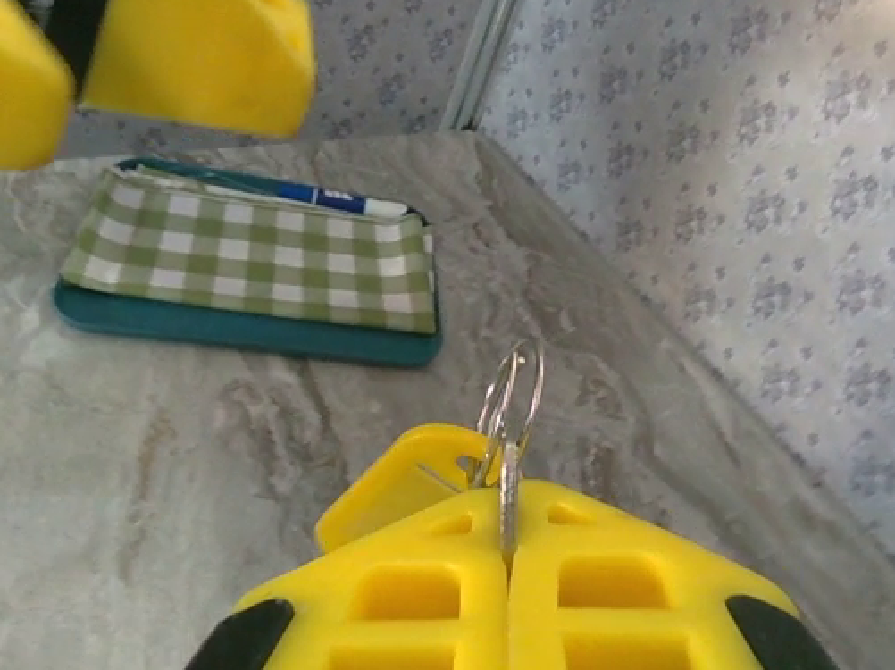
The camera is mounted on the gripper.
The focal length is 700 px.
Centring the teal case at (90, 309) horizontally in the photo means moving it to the right.
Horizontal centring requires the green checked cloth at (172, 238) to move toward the right.
